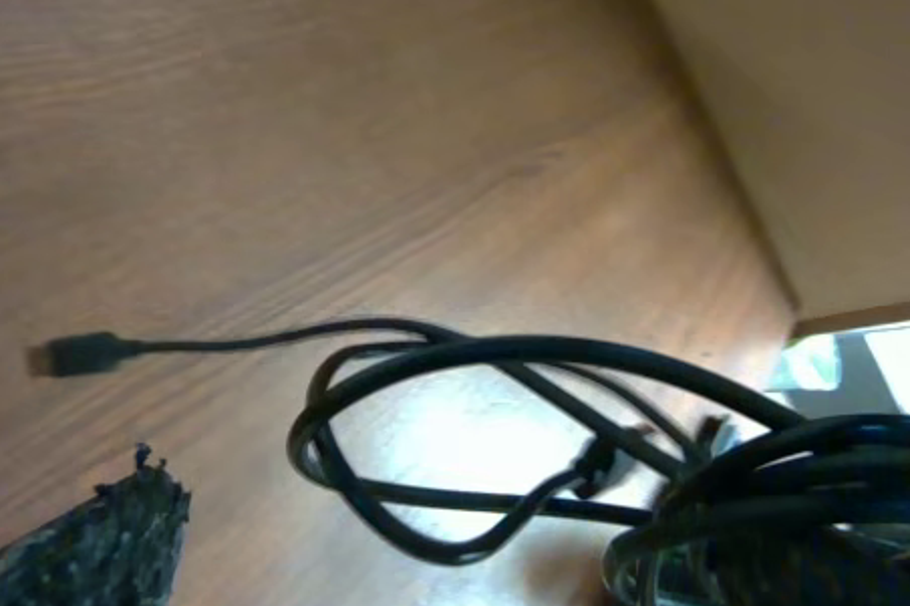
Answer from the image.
The approach-axis offset between the TCP and the small plug near <85, 355> is 7.7 in.
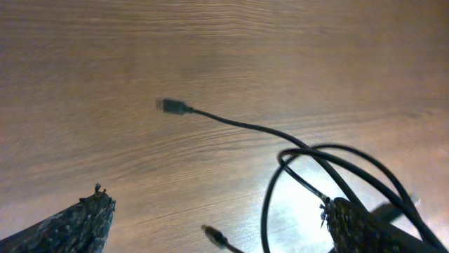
The approach-axis offset between the TCP and the small plug near <169, 105> is 8.1 in.
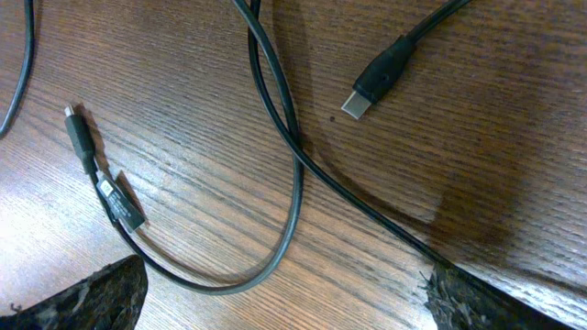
The approach-axis offset between the TCP and the small plug near <380, 76> is 1.0 in.
